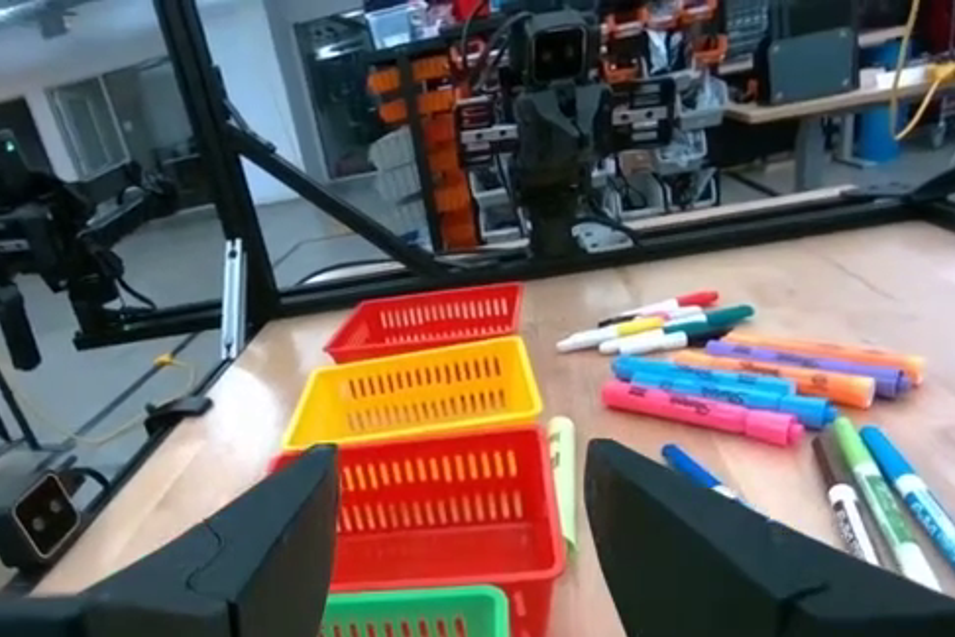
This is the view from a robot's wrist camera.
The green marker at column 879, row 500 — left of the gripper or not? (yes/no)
No.
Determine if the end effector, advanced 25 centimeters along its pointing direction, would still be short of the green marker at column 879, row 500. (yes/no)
No.
